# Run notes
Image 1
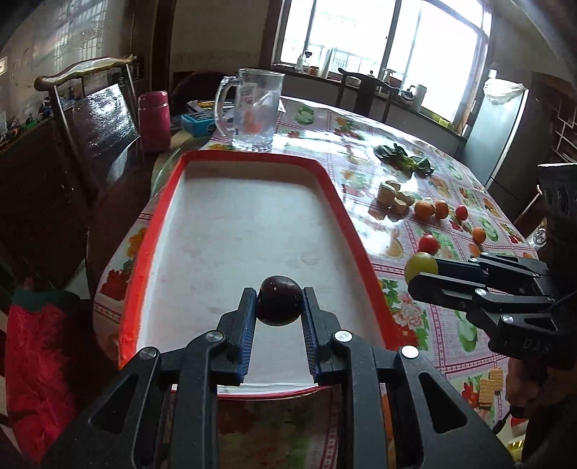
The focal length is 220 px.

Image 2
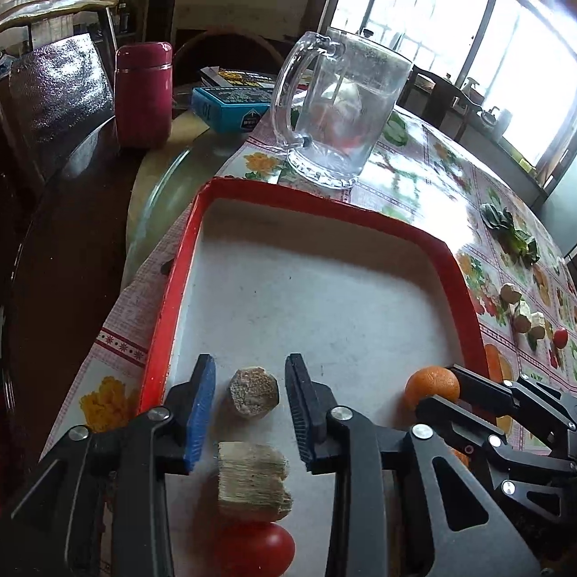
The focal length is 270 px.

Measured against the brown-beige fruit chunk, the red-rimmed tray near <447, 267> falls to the right in the image.
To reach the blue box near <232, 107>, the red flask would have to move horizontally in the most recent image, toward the right.
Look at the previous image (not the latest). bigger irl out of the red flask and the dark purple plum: the red flask
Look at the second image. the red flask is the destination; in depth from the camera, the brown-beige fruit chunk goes farther
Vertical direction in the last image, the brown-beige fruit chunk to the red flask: up.
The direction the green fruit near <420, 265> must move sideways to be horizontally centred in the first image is left.
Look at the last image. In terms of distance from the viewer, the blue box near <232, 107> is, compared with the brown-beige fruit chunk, farther.
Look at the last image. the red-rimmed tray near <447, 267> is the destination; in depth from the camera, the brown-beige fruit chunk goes farther
